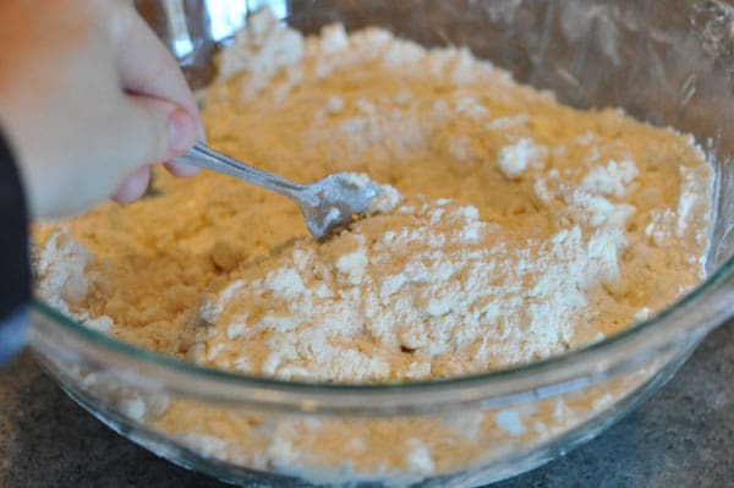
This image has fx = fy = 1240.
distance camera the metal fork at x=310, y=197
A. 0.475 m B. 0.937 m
A
